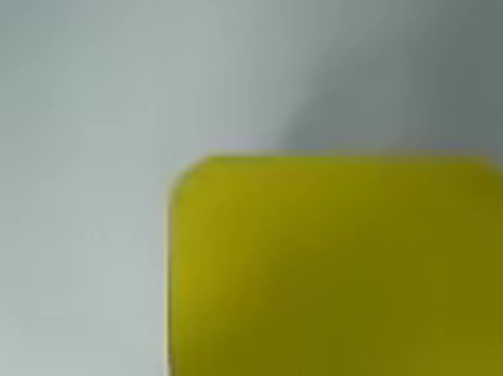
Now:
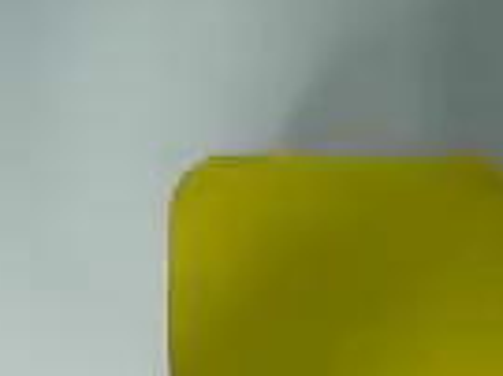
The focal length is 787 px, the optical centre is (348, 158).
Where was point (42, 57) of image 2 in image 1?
[20, 61]
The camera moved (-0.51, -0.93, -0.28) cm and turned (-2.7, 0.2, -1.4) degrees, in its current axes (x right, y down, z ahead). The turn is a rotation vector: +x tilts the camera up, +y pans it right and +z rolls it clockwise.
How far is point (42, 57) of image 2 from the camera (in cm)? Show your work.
Match in image 1: (20, 61)
Lens distortion: too large to triangulate
Depth ≈ 17.7 cm
